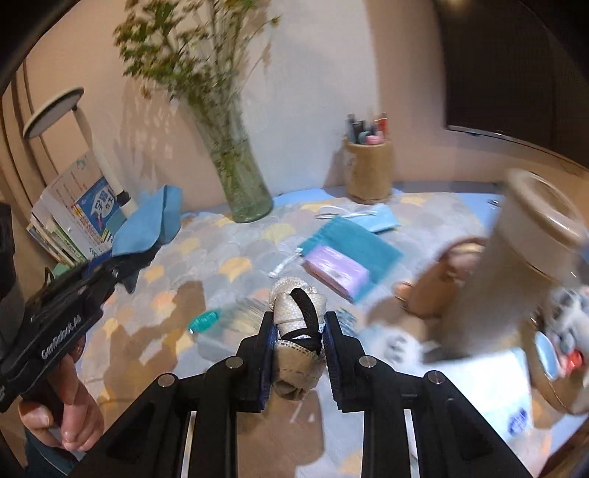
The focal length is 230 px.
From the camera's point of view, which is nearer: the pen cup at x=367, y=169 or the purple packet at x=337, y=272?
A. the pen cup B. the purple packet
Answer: B.
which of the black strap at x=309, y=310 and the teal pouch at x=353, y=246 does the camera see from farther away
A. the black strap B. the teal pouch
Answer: B.
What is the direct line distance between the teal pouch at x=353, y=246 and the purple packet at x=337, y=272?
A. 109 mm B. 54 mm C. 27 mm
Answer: B.
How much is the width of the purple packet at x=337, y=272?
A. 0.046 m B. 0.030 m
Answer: A.
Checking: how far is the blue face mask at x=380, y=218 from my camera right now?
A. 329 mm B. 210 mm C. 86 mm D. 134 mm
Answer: A.
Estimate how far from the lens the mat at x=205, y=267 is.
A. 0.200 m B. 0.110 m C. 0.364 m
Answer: C.
